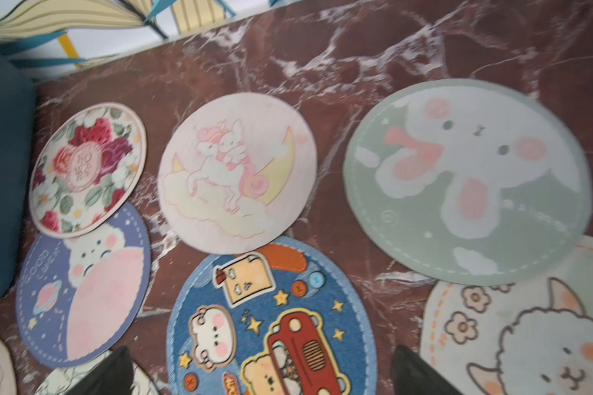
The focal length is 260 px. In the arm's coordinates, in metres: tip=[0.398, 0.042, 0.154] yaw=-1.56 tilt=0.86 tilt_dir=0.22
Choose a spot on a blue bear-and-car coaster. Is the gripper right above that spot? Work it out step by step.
Blue bear-and-car coaster: pixel (272, 343)
Spot straight below the gripper: (298, 336)
Error right in the image ~ -0.023 m
Error up in the image ~ -0.005 m
Image right, in the arm's axes = (cos(yaw), sin(yaw)) = (cos(-1.56), sin(-1.56)) = (0.011, -1.000)
Image up, in the arm's axes = (-sin(yaw), cos(yaw)) = (1.000, 0.011)
Move = error right * image right + error up * image up = -0.023 * (0.011, -1.000) + (-0.005) * (1.000, 0.011) = (-0.005, 0.023) m
Target = tip + move = (0.398, 0.042) + (-0.005, 0.023) = (0.393, 0.065) m
Length of the move = sqrt((-0.005)**2 + 0.023**2) = 0.024 m
Lined up (within 0.02 m)? 0.024 >= 0.02, so no
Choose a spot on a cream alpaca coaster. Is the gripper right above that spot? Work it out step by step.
Cream alpaca coaster: pixel (537, 343)
Spot straight below the gripper: (298, 336)
Error right in the image ~ 0.165 m
Error up in the image ~ -0.001 m
Image right, in the arm's axes = (cos(yaw), sin(yaw)) = (cos(-1.56), sin(-1.56)) = (0.011, -1.000)
Image up, in the arm's axes = (-sin(yaw), cos(yaw)) = (1.000, 0.011)
Move = error right * image right + error up * image up = 0.165 * (0.011, -1.000) + (-0.001) * (1.000, 0.011) = (0.001, -0.165) m
Target = tip + move = (0.398, 0.042) + (0.001, -0.165) = (0.399, -0.123) m
Length of the move = sqrt(0.001**2 + (-0.165)**2) = 0.165 m
Lined up (within 0.02 m)? 0.165 >= 0.02, so no
